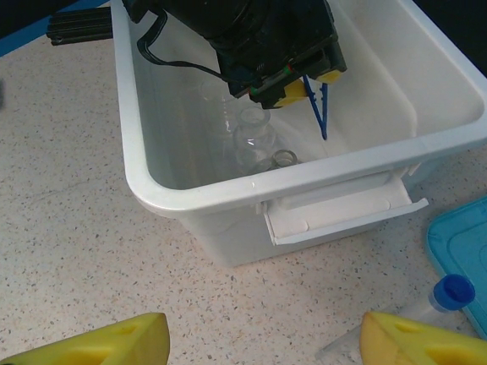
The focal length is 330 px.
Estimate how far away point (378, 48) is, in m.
0.301
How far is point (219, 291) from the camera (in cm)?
32.3
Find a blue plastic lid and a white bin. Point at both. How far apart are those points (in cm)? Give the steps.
Blue plastic lid: pixel (454, 291), depth ≈ 15.5 cm
White bin: pixel (413, 105), depth ≈ 27.0 cm
Difference across the image ≈ 12.8 cm
Depth difference = 27.0 − 15.5 = 11.5 cm
Distance = √(difference across the image² + depth difference²) = √(12.8² + 11.5²) = 17.2 cm
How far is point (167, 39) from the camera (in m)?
0.399
